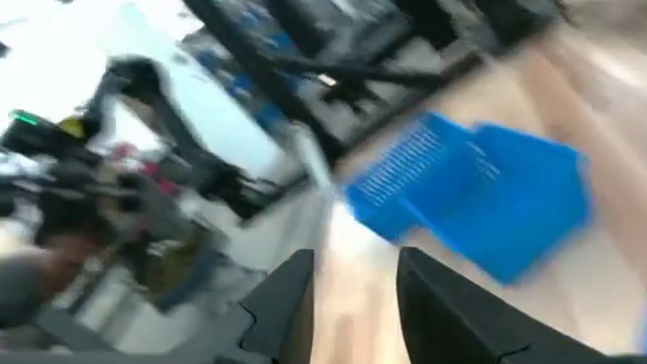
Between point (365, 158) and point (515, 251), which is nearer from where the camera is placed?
point (515, 251)

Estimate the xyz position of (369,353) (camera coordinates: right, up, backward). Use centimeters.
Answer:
(4.4, -16.7, -42.0)

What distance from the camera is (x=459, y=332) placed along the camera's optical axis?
0.225 feet

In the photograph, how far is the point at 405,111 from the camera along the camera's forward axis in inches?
35.63

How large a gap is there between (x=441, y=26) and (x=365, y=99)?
0.47 m

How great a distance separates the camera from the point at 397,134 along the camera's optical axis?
2.863ft

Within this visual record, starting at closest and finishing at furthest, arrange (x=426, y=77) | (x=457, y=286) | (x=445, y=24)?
(x=457, y=286)
(x=426, y=77)
(x=445, y=24)

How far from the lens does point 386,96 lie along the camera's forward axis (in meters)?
0.97

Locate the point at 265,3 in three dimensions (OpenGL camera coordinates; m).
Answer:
(-0.351, 1.078, -2.653)

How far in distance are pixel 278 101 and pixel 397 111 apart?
244 mm

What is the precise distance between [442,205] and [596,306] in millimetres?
226

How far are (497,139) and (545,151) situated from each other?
0.254 feet

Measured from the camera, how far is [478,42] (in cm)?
79.1

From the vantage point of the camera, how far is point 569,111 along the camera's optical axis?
51.2cm

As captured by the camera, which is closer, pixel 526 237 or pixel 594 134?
pixel 526 237

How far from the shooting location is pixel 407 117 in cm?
89.3

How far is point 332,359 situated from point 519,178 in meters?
0.27

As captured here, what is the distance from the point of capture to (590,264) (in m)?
0.33

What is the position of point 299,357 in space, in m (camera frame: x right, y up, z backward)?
(-0.004, -0.031, -0.077)

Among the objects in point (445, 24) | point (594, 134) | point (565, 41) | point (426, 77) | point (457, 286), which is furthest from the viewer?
point (445, 24)

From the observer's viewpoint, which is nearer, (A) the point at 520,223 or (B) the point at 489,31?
(A) the point at 520,223

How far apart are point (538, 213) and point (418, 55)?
1155 millimetres

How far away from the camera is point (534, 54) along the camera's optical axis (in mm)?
710
